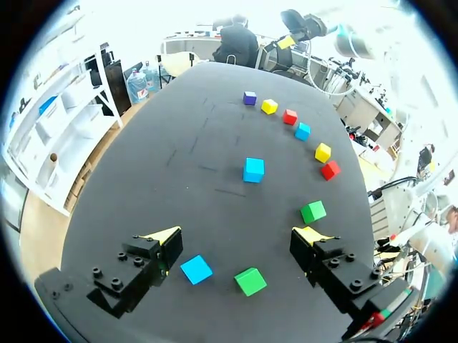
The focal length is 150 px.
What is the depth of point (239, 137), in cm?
32.4
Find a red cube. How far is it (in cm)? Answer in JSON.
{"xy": [290, 116], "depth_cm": 35.9}
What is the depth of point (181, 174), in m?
0.257
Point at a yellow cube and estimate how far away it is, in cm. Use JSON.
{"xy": [323, 150], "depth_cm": 30.2}
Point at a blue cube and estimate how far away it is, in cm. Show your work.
Pixel: (253, 171)
Opposite edges: (253, 181), (255, 159)
Apparent span = √((255 − 253)² + (181 − 159)²) = 22 px
Actual span ≈ 3.9 cm
Depth = focal length × actual span / apparent span = 150 × 3.9 / 22 = 26.6 cm
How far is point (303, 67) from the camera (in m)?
1.772
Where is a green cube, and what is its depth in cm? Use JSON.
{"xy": [250, 280], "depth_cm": 15.7}
